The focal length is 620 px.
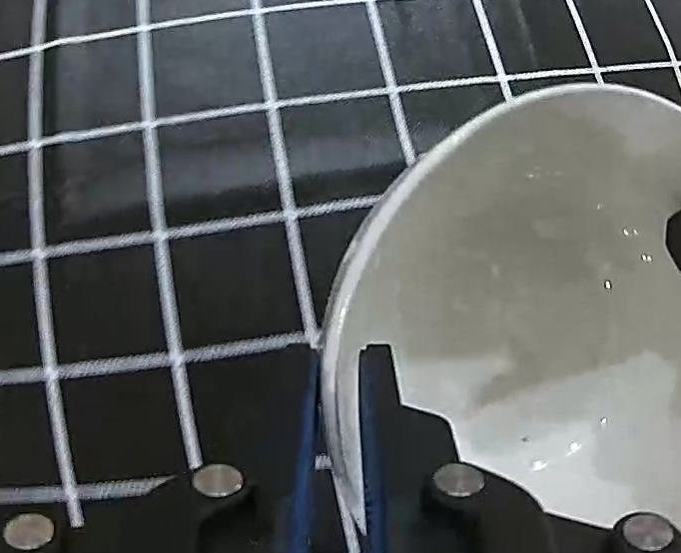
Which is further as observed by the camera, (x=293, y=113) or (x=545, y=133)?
(x=293, y=113)

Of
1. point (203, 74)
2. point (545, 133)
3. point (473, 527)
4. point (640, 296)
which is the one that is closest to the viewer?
point (473, 527)

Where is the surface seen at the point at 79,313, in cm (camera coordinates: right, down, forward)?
(-9.9, 1.6, 21.8)

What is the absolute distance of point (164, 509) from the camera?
0.074 meters

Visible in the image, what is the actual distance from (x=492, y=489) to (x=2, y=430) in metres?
0.201

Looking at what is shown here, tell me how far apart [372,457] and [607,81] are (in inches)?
9.41

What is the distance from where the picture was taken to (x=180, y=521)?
72 millimetres

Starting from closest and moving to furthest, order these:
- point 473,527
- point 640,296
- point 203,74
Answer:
1. point 473,527
2. point 640,296
3. point 203,74

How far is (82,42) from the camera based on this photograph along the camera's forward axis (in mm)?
236

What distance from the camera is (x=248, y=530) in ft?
0.246

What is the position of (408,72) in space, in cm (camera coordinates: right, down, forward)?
(2.9, -8.6, 24.8)

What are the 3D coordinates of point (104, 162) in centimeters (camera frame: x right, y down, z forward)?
(-9.4, -4.4, 22.9)

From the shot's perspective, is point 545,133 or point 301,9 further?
point 301,9

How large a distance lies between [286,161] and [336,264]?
0.148 feet

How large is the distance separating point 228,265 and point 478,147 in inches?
5.00

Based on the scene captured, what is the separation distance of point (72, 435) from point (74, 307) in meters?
0.049

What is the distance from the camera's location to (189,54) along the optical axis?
240 millimetres

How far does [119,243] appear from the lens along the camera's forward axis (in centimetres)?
22.4

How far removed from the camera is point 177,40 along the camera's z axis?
24.0cm

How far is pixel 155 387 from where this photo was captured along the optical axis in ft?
0.711

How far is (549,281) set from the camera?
15.6 cm

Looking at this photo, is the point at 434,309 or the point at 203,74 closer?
the point at 434,309

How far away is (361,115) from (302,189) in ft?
0.132
